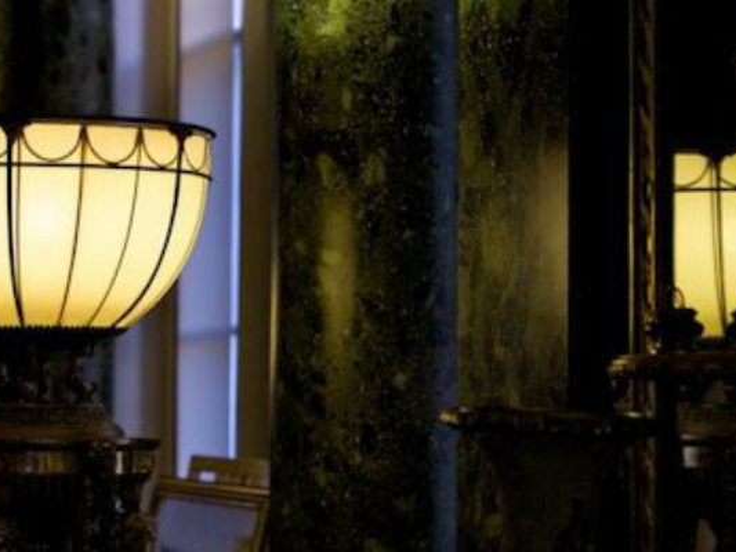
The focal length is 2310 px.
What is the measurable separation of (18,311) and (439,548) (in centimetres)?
94

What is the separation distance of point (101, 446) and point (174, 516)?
170 centimetres

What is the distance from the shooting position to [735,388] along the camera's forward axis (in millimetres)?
2346

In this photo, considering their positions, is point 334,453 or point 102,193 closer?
point 102,193

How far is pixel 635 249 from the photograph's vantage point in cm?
238

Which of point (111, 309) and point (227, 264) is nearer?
point (111, 309)

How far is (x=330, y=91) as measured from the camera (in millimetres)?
3700

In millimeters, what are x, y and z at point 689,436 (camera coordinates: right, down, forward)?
(322, 161, 2313)

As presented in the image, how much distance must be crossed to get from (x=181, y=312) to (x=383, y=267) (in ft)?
7.31

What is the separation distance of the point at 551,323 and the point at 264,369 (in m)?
2.43

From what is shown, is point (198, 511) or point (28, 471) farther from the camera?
point (198, 511)

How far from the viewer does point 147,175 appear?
117 inches

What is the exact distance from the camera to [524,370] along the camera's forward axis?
2.99 meters

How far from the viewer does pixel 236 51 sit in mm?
5584

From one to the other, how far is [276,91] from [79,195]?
1.00 meters

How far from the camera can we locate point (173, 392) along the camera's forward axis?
5874mm

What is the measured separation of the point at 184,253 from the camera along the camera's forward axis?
308 cm

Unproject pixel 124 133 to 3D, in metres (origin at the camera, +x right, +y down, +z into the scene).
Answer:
(-0.31, -0.18, 2.96)

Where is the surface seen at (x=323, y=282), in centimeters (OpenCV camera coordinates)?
(-7, 1, 373)

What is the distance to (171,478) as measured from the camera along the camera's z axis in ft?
15.5

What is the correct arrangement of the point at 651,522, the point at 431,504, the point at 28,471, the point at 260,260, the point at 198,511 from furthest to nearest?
the point at 260,260
the point at 198,511
the point at 431,504
the point at 28,471
the point at 651,522

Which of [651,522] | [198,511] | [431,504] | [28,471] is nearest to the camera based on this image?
[651,522]

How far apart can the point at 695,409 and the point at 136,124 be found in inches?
36.6
